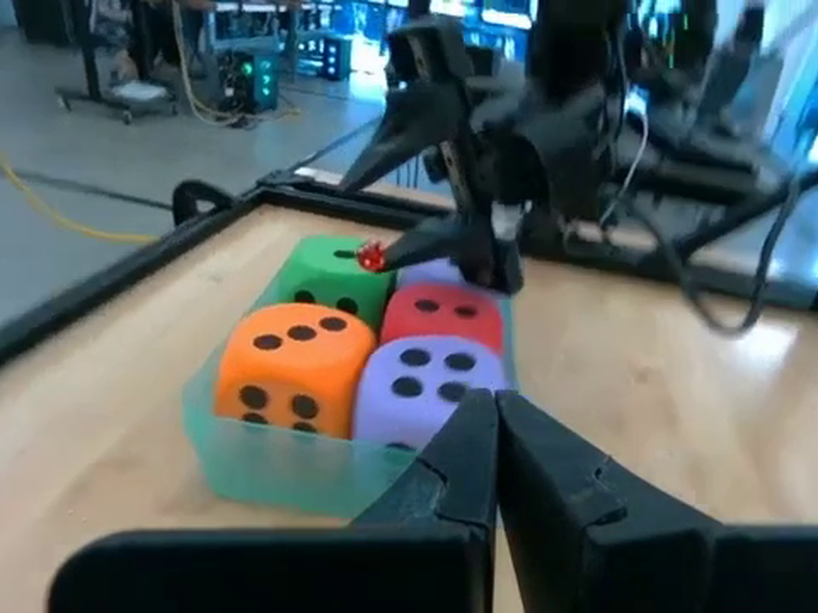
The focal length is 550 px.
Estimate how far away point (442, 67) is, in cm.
30.6
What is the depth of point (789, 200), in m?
0.607
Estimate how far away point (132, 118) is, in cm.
403.6
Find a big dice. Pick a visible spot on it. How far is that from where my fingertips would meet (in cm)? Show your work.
Where the fingertips would meet: at (492, 409), depth ≈ 11.0 cm
Big dice: at (353, 348), depth ≈ 32.5 cm
Ahead = object depth − fingertip depth = 32.5 − 11.0 = 21.5 cm
Right of the fingertips ≈ -6.1 cm
Down from the fingertips ≈ 0.2 cm
Distance = √(ahead² + right² + down²) = √(21.5² + (-6.1)² + 0.2²) = 22.3 cm
